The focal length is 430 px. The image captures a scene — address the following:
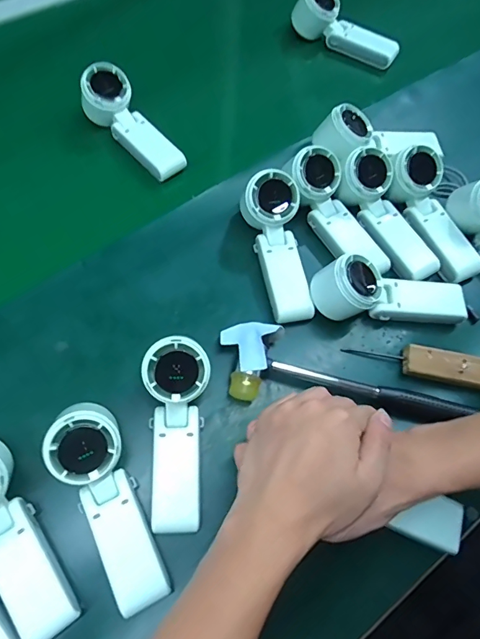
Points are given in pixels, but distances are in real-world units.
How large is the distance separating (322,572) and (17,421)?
0.337m

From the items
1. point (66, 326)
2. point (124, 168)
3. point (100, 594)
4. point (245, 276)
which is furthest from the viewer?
point (124, 168)

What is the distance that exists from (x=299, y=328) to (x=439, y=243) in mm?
193

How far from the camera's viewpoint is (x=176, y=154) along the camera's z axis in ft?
1.707

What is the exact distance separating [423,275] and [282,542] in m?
0.337

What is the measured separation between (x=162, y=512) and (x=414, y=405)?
251mm

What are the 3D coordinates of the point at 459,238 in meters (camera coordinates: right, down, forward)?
(0.250, -0.093, 0.502)

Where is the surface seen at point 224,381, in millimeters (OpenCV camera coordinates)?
(-16, 61, 425)

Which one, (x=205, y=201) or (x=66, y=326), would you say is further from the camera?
(x=205, y=201)

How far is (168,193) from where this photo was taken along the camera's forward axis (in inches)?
20.61

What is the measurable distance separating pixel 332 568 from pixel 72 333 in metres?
0.356

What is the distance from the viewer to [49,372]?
1.352ft

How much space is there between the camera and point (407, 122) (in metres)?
0.589

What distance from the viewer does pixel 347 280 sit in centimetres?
41.8

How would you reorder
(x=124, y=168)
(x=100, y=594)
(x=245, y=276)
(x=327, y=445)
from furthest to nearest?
1. (x=124, y=168)
2. (x=245, y=276)
3. (x=100, y=594)
4. (x=327, y=445)

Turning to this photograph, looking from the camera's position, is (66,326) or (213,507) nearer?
(213,507)

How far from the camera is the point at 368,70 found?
65.3cm

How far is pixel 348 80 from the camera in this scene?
68.0 centimetres

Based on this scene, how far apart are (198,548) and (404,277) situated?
34.7 centimetres

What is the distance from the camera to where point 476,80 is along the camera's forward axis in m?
0.632

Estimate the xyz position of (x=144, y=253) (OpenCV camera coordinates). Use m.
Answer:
(-0.107, -0.075, 0.478)

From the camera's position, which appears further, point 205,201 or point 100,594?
point 205,201

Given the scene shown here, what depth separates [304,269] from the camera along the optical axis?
0.469 m
